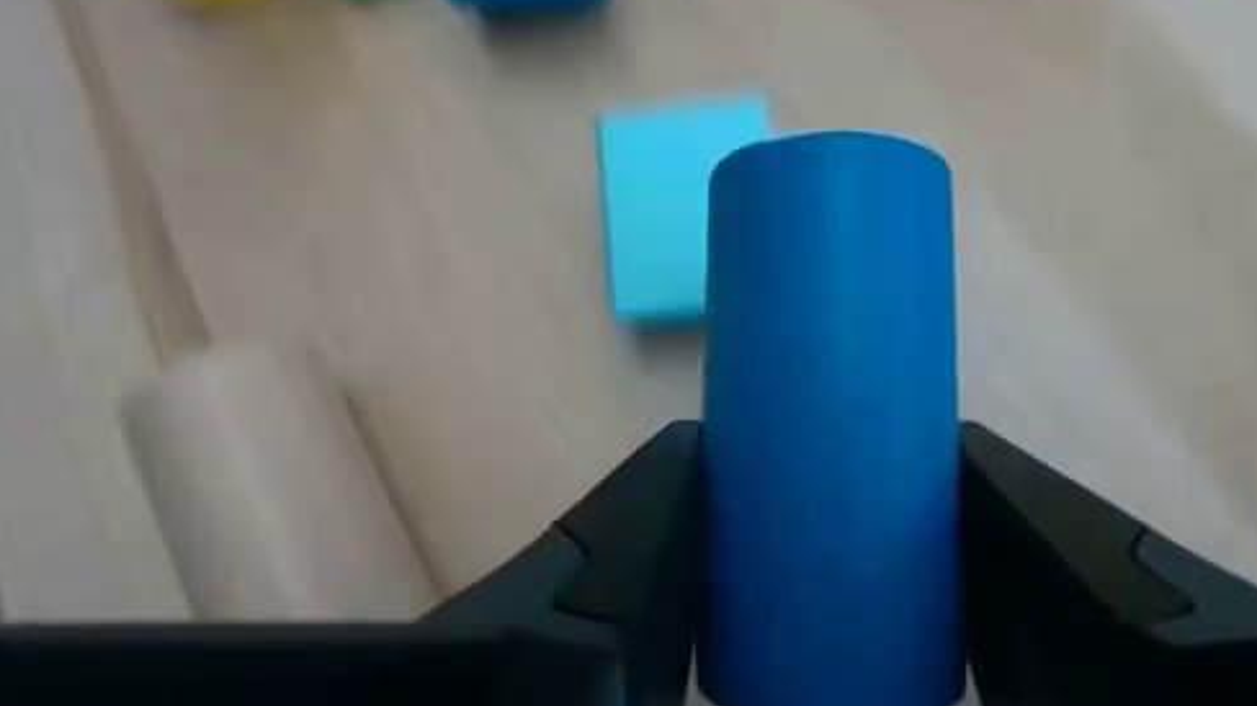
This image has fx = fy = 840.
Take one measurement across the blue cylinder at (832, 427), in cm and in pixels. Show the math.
Actual size ≈ 2.8 cm
Edges: (704, 427), (956, 427)
Size in pixels = 956 − 704 = 252 px
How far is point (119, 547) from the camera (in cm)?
14.3
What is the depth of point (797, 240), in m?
0.09
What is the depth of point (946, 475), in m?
0.09
